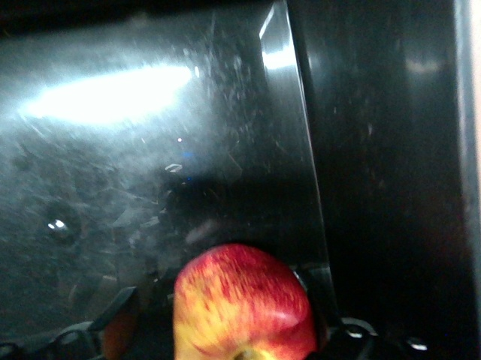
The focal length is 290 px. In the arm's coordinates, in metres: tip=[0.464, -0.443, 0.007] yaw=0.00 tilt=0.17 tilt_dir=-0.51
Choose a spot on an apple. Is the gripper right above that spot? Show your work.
Apple: at (243, 307)
Where the gripper would land: (222, 278)
Offset right in the image ≈ 0.003 m
Offset up in the image ≈ 0.026 m, after correcting for the viewing angle (in raw pixels, the point is below the landing spot)
Image right, in the arm's axes = (cos(yaw), sin(yaw)) = (cos(0.00), sin(0.00)) = (1.000, 0.000)
Image up, in the arm's axes = (-sin(yaw), cos(yaw)) = (0.000, 1.000)
Move = offset right × image right + offset up × image up = 0.003 × (1.000, 0.000) + 0.026 × (0.000, 1.000) = (0.003, 0.026) m
Target = tip + move = (0.464, -0.443) + (0.003, 0.026) = (0.467, -0.417) m
Length of the move = √(0.003² + 0.026²) = 0.026 m
Lined up (within 0.02 m)? 0.026 ≥ 0.02, so no
